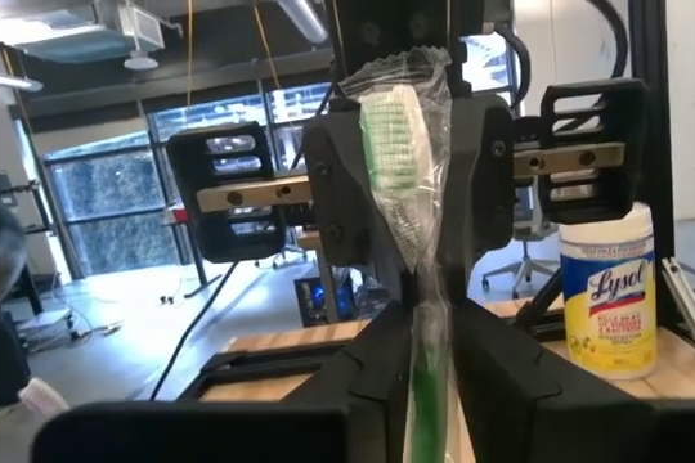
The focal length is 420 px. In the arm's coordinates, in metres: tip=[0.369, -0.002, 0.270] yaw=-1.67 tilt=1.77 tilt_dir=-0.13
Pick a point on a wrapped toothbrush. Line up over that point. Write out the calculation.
Wrapped toothbrush: pixel (412, 256)
Spot straight below the gripper: (433, 308)
Gap right in the image: about -0.004 m
Gap up in the image: about -0.004 m
Image right, in the arm's axes = (cos(yaw), sin(yaw)) = (cos(-1.67), sin(-1.67)) = (-0.099, -0.995)
Image up, in the arm's axes = (-sin(yaw), cos(yaw)) = (0.995, -0.099)
Move = gap right * image right + gap up * image up = -0.004 * (-0.099, -0.995) + (-0.004) * (0.995, -0.099) = (-0.004, 0.004) m
New position = tip + move = (0.369, -0.002) + (-0.004, 0.004) = (0.365, 0.002) m
Distance to move = sqrt((-0.004)^2 + 0.004^2) = 0.006 m
Lined up before the move (within 0.02 m)? 0.006 < 0.02, so yes
